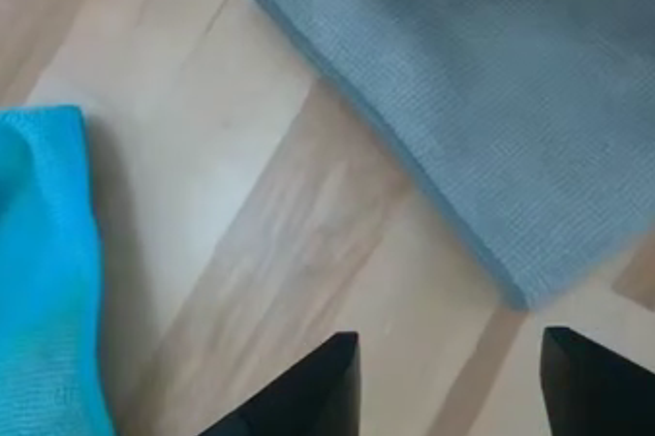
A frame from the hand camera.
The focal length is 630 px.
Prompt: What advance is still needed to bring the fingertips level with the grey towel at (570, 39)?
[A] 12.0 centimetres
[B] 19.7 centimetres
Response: A

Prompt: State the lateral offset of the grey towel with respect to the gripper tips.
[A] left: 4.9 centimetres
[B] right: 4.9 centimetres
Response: B

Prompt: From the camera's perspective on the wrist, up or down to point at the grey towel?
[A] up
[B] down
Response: A

